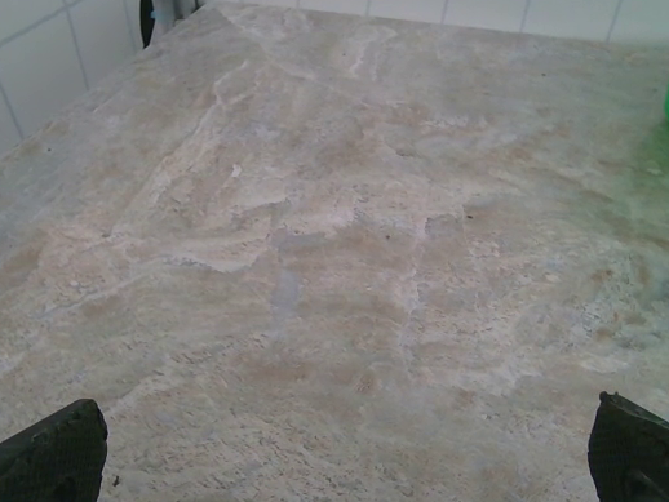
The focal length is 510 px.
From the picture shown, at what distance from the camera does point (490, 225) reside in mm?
240

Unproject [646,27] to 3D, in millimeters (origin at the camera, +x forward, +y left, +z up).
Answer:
(455, -285, 204)

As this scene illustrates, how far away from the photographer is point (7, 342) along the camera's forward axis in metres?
0.18

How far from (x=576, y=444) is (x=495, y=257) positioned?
0.287 ft

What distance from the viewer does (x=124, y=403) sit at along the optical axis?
0.546 ft

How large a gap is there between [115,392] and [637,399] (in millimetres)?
178

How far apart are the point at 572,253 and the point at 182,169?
7.76 inches

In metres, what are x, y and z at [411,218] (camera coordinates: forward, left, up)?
(0.242, -0.037, 0.015)

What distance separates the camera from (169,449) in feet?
0.51

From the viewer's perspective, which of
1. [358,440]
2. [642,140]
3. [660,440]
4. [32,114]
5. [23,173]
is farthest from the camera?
[32,114]

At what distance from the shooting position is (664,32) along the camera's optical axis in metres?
0.46

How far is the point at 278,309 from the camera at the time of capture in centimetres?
19.8

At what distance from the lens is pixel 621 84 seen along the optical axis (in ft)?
1.20

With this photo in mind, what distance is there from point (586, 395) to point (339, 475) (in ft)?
0.30

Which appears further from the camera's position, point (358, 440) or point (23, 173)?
point (23, 173)

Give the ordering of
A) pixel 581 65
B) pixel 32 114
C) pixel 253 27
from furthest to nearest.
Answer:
pixel 253 27 > pixel 581 65 > pixel 32 114

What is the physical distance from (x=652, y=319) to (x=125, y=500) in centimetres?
19.9

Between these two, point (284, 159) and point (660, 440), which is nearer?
point (660, 440)

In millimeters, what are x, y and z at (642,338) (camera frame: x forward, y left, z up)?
(191, -118, -34)

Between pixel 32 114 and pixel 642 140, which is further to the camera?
pixel 32 114

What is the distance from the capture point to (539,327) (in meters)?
0.19

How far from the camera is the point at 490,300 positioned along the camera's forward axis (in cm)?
20.4

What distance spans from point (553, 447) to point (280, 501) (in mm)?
86
